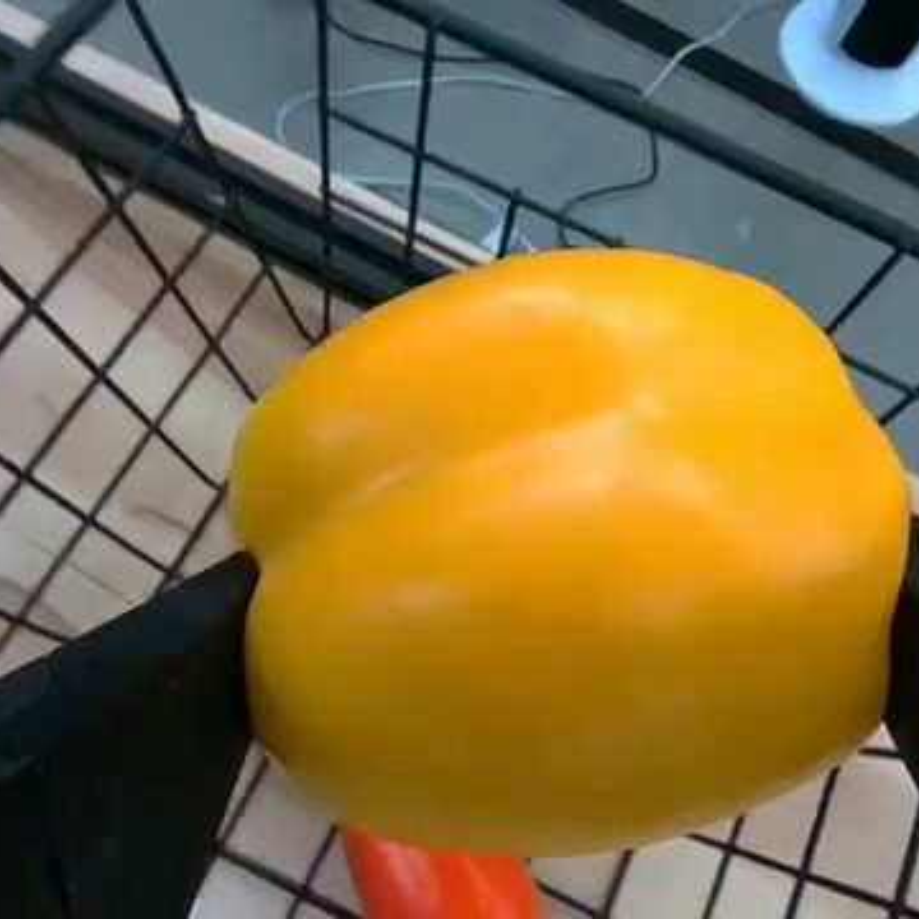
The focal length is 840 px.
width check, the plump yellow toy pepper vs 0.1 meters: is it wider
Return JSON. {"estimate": false}
